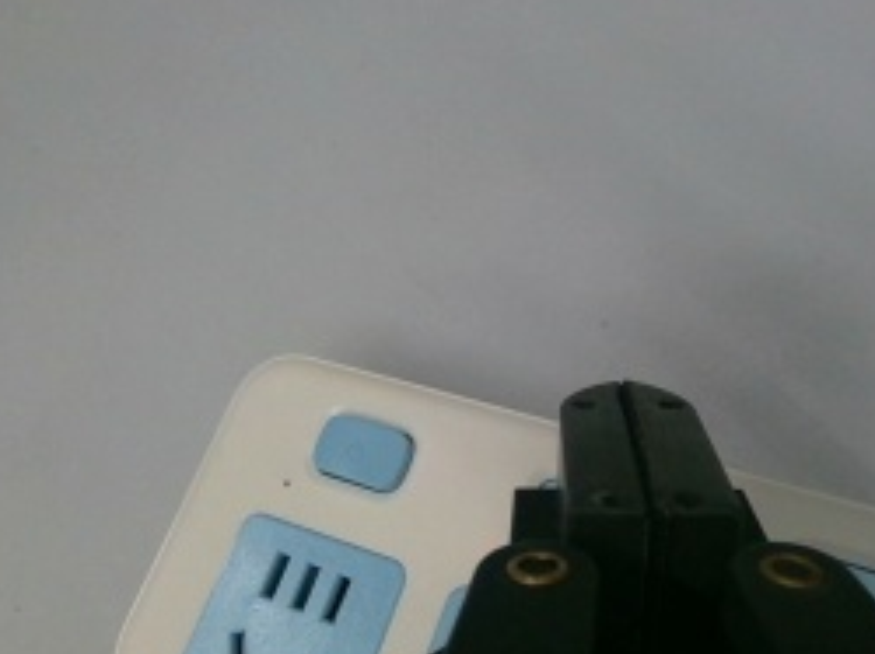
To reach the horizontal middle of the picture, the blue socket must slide right.
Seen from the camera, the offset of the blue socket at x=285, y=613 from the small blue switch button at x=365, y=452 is 12 millimetres to the left, 27 millimetres down and 8 millimetres back.
